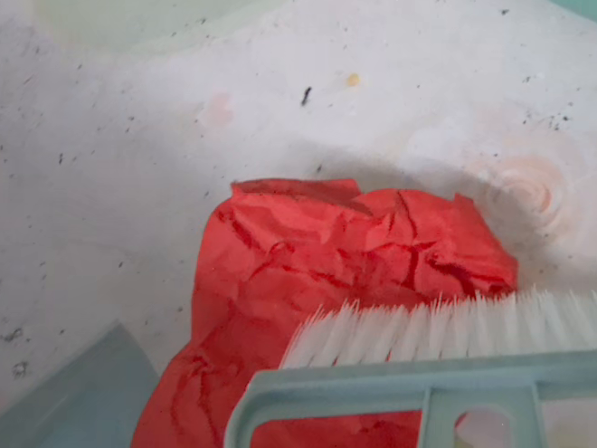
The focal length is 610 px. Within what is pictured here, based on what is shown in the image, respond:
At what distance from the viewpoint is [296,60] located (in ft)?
0.89

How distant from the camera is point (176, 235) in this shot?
0.873ft

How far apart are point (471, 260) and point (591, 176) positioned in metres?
0.06

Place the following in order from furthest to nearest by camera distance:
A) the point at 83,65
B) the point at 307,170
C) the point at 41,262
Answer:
1. the point at 83,65
2. the point at 41,262
3. the point at 307,170

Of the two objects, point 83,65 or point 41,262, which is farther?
point 83,65

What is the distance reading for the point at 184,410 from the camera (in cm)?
19.8

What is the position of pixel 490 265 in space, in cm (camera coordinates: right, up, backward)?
(5.9, -1.3, -18.2)

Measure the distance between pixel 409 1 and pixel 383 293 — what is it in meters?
0.13

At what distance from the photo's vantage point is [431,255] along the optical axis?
0.613 feet

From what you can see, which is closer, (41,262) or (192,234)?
(192,234)

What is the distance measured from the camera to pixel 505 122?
220mm

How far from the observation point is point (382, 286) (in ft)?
0.62

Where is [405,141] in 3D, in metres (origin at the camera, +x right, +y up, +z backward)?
(0.042, 0.030, -0.236)

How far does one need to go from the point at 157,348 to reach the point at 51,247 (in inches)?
2.69

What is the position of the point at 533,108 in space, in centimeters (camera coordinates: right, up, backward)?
(8.9, 4.0, -21.7)

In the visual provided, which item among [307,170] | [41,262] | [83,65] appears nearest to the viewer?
[307,170]

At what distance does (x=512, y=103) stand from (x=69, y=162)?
192 mm

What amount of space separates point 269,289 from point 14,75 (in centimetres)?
20.2

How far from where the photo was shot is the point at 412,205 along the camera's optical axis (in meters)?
0.19

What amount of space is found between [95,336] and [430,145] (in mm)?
141

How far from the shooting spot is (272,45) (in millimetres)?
279

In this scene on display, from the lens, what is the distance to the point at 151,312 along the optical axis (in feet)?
0.85
